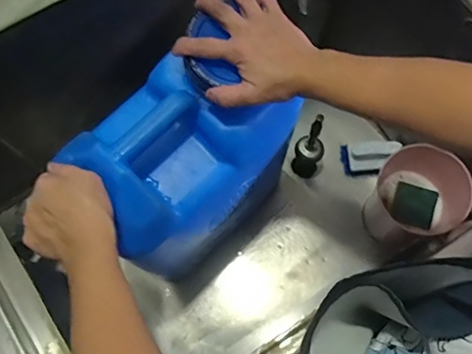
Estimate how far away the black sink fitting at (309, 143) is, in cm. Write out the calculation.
Edges: (322, 114), (300, 178)
Actual size: about 12.2 cm
Size in the image = sqrt((322 - 300)^2 + (178 - 114)^2) = 68 px
Focal length: about 470 px
Depth = focal length * actual size / size in the image = 470 * 12.2 / 68 = 84.3 cm
